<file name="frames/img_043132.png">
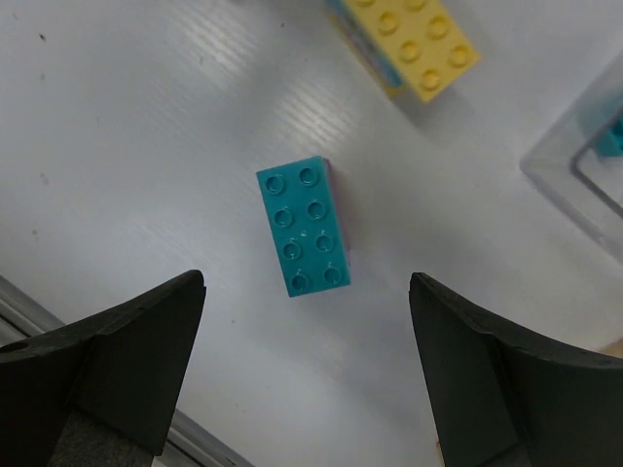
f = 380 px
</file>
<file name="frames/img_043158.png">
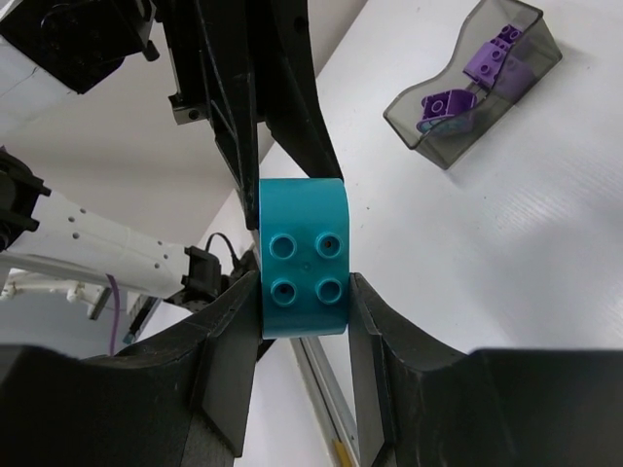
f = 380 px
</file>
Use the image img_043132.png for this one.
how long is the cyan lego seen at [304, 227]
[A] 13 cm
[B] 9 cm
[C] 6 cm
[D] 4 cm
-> C
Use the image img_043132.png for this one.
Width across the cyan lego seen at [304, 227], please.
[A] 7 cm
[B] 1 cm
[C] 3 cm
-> C
